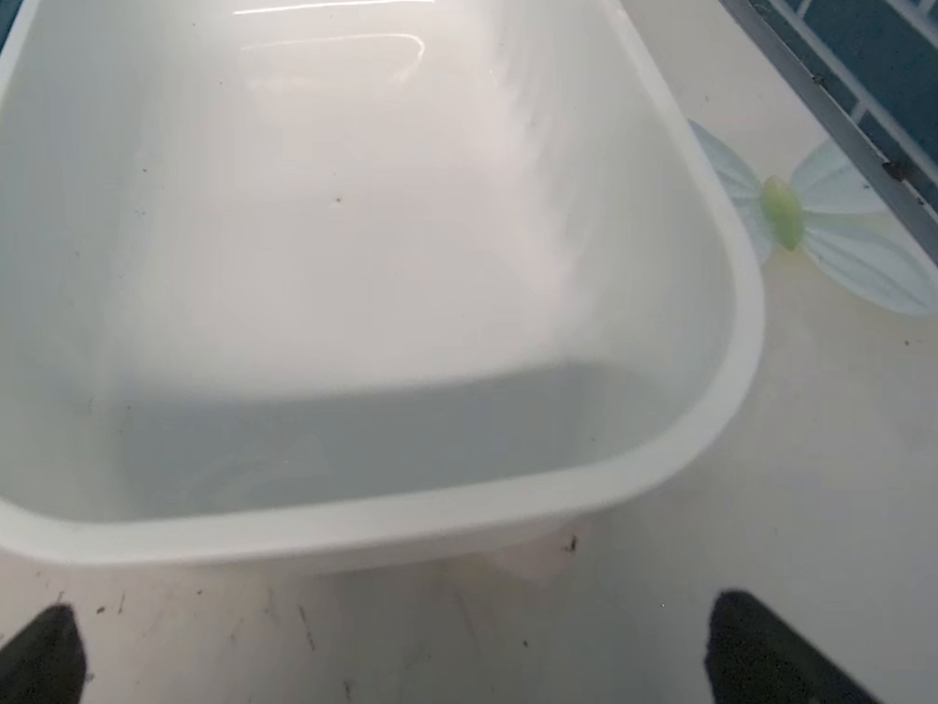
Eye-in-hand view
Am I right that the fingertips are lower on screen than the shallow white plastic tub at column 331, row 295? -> Yes.
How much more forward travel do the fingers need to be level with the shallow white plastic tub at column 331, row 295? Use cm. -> 11.2 centimeters forward.
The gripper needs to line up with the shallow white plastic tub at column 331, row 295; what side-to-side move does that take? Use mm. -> Should be 15 millimeters left.
